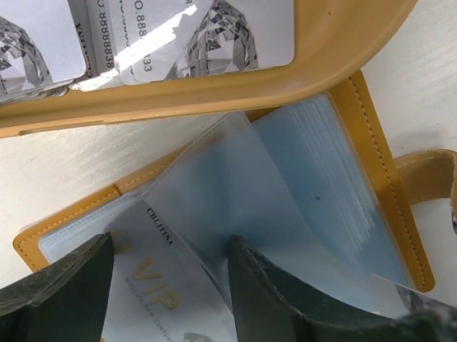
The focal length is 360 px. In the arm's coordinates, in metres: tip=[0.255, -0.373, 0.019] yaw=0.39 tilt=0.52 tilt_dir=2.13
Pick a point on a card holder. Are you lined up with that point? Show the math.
Card holder: pixel (289, 189)
Where the gripper would land: (170, 240)
Gap right in the image ≈ 0.046 m
Gap up in the image ≈ 0.027 m
Image right, in the arm's axes = (cos(yaw), sin(yaw)) = (cos(0.39), sin(0.39)) = (0.925, 0.380)
Image up, in the arm's axes = (-sin(yaw), cos(yaw)) = (-0.380, 0.925)
Move = gap right · image right + gap up · image up = 0.046 · (0.925, 0.380) + 0.027 · (-0.380, 0.925) = (0.032, 0.042) m
Target = tip + move = (0.255, -0.373) + (0.032, 0.042) = (0.287, -0.331) m
Distance to move = √(0.032² + 0.042²) = 0.053 m
Lined up (within 0.02 m)? 0.053 ≥ 0.02, so no
